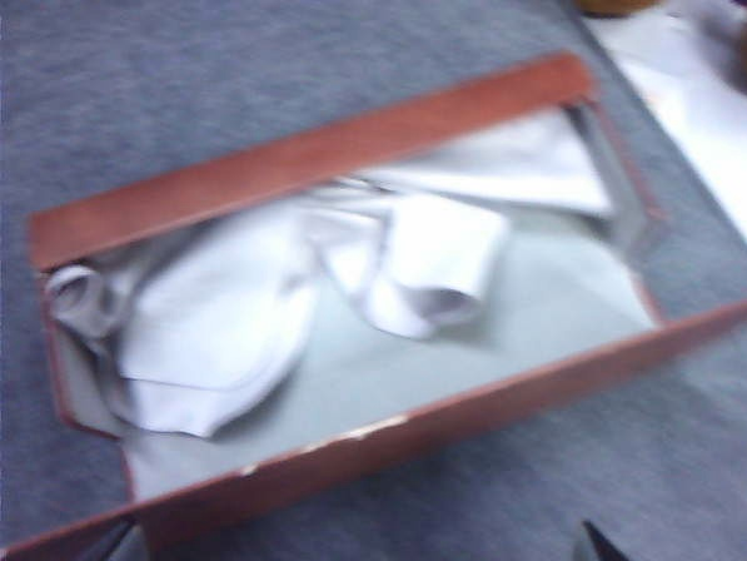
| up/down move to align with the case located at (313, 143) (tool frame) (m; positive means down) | -0.042 |
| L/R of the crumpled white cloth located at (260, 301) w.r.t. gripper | left |
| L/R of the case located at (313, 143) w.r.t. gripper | left |
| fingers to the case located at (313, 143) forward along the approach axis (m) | 0.090 |
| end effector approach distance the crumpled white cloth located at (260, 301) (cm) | 7.5 |
